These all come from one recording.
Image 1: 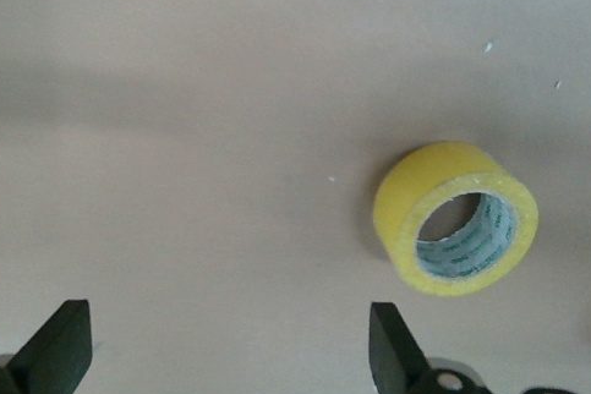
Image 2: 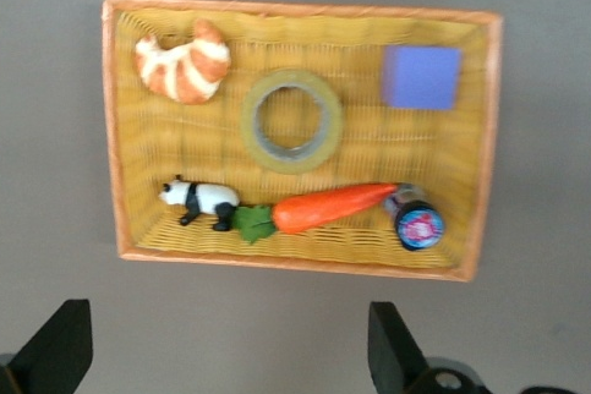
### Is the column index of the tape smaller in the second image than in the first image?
yes

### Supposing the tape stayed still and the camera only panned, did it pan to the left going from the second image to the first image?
yes

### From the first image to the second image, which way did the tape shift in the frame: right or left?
left

